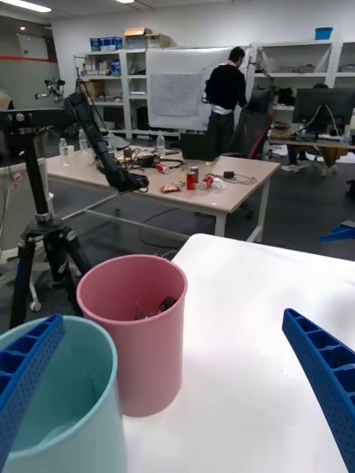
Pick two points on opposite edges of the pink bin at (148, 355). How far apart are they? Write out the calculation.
True size ≈ 26.3 cm
Edges: (118, 257), (175, 396)
Size in pixels = √((175 − 118)² + (396 − 257)²) = 150 px
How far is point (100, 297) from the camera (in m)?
0.489
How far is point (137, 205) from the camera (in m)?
3.469
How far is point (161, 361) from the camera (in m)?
0.429
